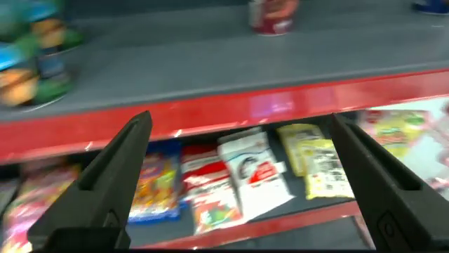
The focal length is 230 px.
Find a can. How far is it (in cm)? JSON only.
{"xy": [271, 13], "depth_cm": 34.8}
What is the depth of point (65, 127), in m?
0.245
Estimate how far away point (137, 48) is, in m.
0.352
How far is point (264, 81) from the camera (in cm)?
27.5
